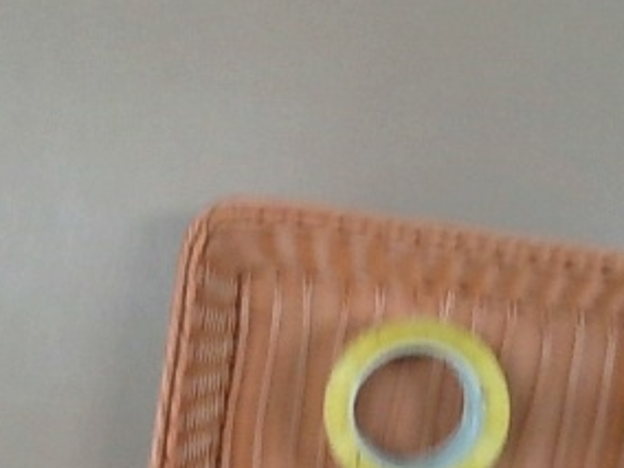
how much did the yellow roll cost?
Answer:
Can't tell from a photo
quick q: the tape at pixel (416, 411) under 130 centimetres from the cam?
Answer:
yes
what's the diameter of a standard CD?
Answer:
About 12 cm
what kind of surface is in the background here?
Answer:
It's a plain, smooth grey surface.
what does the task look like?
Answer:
Probably picking up or placing the tape roll
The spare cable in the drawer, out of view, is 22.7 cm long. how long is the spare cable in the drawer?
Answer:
The spare cable is 22.7 cm long.
